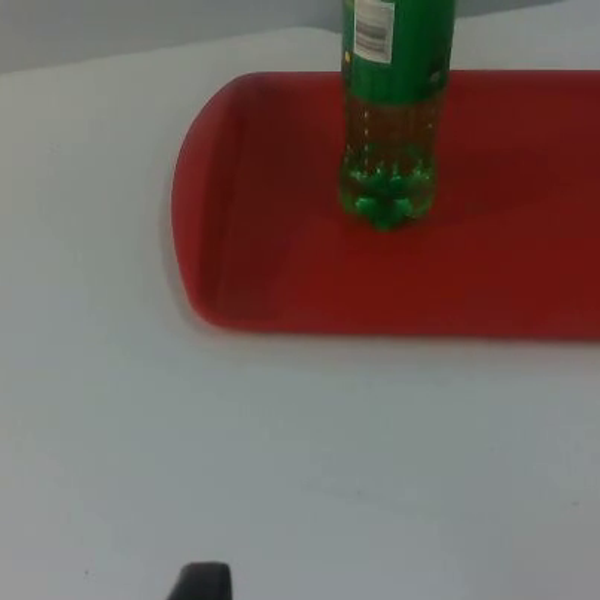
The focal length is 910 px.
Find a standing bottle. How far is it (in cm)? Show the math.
Position in the image: (389, 136)
Edge pixels: (344, 114), (439, 115)
Size in the image = √((439 − 344)² + (115 − 114)²) = 95 px
Real size ≈ 5.4 cm
Distance from the camera = focal length × real size / size in the image = 910 × 5.4 / 95 = 51.7 cm
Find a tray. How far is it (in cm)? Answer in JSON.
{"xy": [517, 282], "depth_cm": 54.2}
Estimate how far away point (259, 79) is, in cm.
67.4
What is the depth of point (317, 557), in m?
0.436
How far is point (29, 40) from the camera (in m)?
0.708
